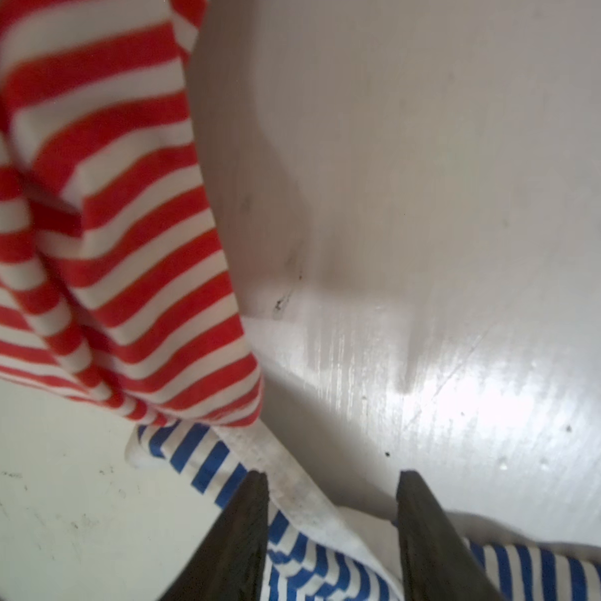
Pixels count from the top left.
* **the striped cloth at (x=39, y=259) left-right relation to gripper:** left
